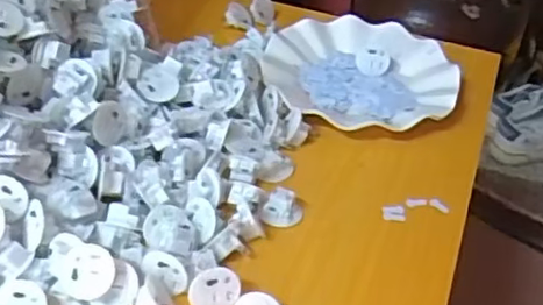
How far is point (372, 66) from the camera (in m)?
0.674
